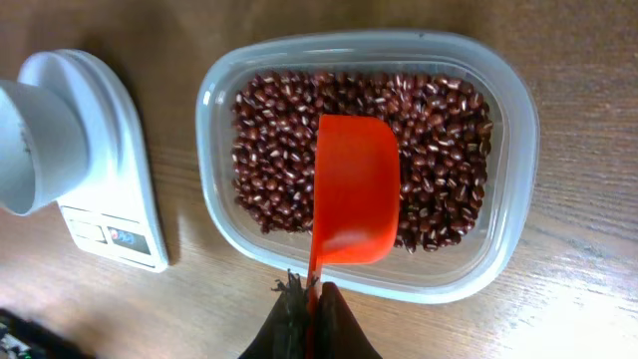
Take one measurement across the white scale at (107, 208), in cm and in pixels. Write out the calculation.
True size ≈ 22.3 cm
Edge pixels: (62, 50), (132, 265)
Size in the image = √((132 - 62)² + (265 - 50)²) = 226 px
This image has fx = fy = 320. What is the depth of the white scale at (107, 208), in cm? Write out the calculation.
Distance = focal length · true size / size in the image = 320 · 22.3 / 226 = 31.6 cm
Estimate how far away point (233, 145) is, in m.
0.19
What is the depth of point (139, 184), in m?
0.30
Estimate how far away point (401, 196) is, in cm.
17.5
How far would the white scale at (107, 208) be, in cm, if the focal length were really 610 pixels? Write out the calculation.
Distance = focal length · true size / size in the image = 610 · 22.3 / 226 = 60.2 cm
